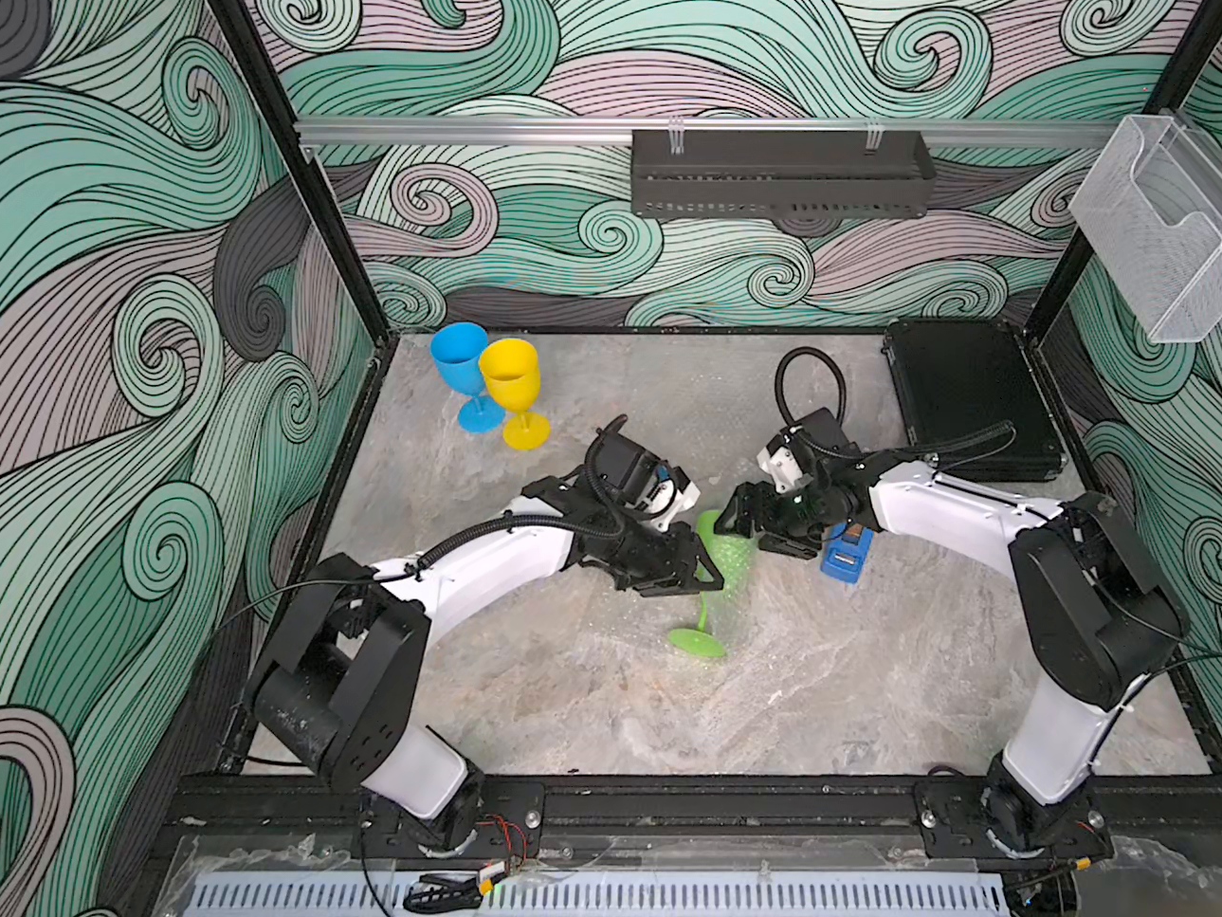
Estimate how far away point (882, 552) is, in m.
0.96
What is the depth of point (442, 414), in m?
1.12
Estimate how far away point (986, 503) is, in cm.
57.1
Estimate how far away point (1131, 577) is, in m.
0.50
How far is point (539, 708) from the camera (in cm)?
82.9
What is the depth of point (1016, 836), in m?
0.66
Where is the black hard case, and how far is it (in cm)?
(997, 421), 63.4 cm
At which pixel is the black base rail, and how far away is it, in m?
(734, 804), 0.764 m
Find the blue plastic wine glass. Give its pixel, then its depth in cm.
(461, 347), 101.7 cm
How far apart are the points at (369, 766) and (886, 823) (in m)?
0.57
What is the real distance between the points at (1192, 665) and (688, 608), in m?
0.67
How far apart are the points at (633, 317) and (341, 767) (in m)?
0.92
